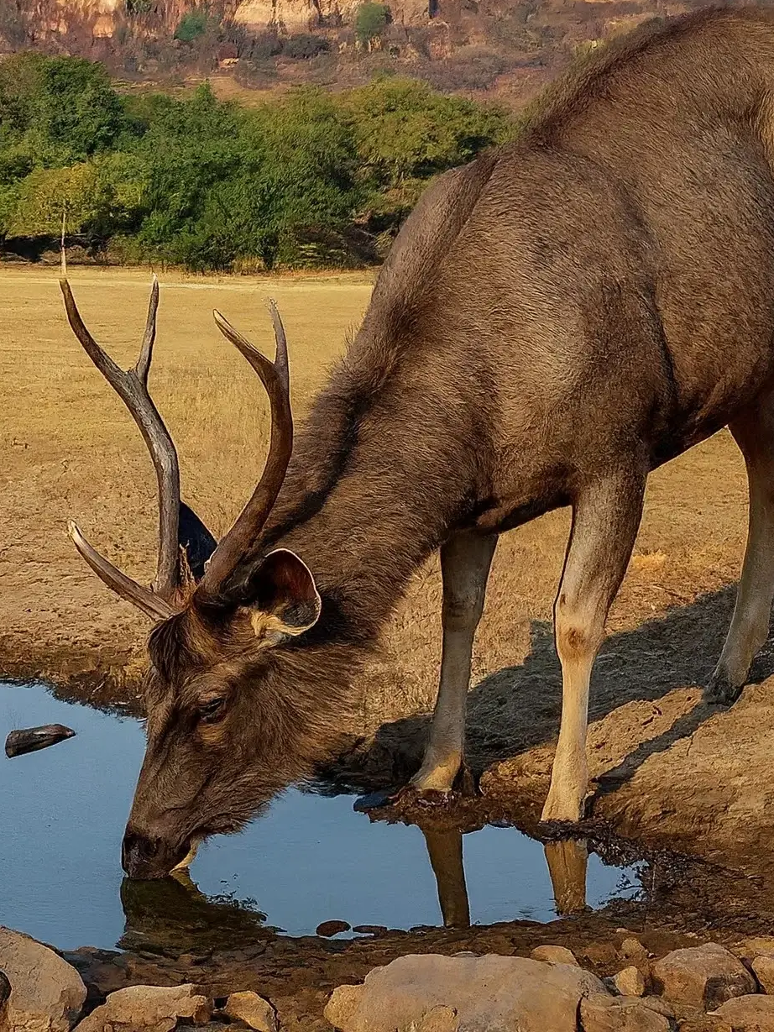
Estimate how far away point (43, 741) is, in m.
8.820
